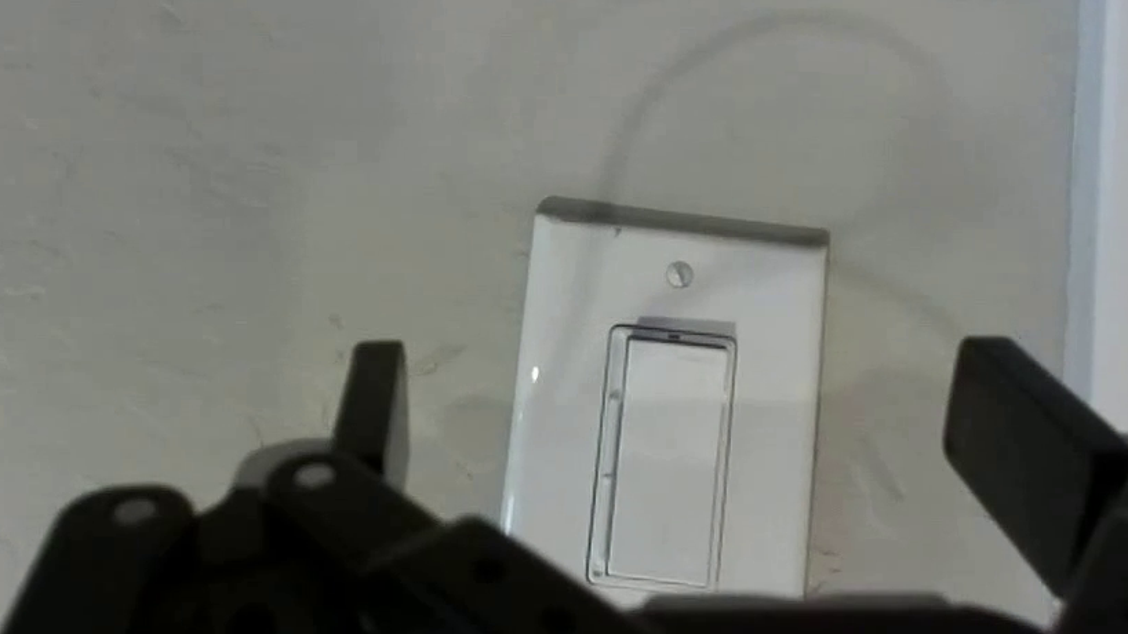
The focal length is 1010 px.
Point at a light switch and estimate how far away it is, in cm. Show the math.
Pixel: (669, 423)
Endpoints: (515, 393), (815, 425)
Apparent size = √((815 - 515)² + (425 - 393)²) = 302 px
True size ≈ 7.9 cm
Depth = focal length · true size / apparent size = 1010 · 7.9 / 302 = 26.4 cm
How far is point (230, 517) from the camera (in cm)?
11.5
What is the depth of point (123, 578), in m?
0.096
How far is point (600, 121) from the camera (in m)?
0.281
